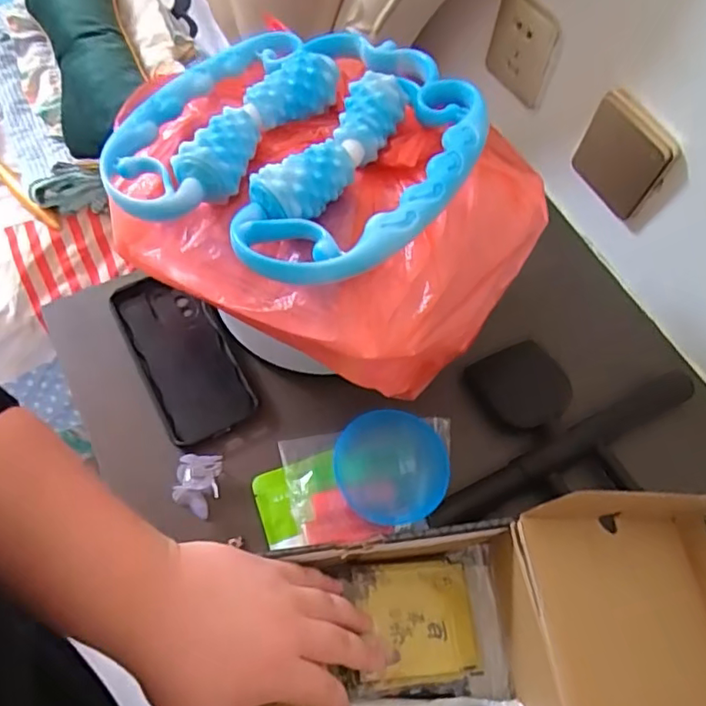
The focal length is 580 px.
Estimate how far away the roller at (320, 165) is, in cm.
38.8
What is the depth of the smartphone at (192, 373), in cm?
51.3
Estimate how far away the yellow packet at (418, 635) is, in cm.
38.8
